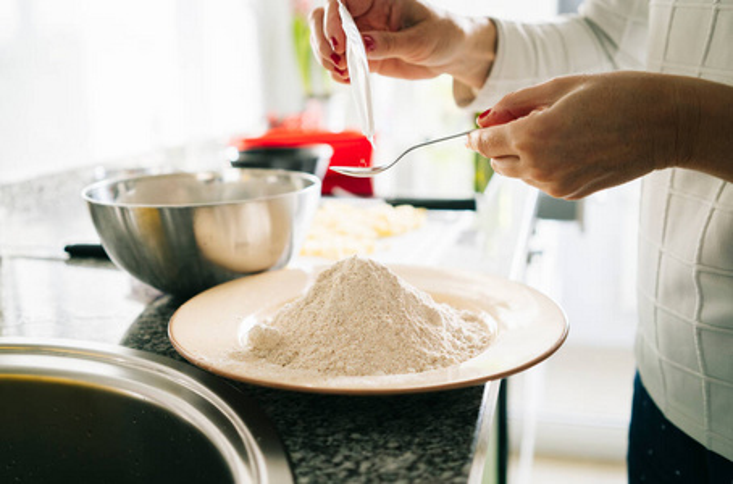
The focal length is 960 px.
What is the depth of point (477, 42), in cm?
94.5
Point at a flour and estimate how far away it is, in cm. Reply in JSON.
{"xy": [368, 328], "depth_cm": 66.6}
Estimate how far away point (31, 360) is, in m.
0.708
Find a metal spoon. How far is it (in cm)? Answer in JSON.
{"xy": [389, 165], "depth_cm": 74.6}
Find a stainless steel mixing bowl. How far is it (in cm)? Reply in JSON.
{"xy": [202, 225], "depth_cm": 77.2}
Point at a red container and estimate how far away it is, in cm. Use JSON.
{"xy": [341, 155], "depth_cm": 134.7}
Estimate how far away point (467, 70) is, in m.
0.963
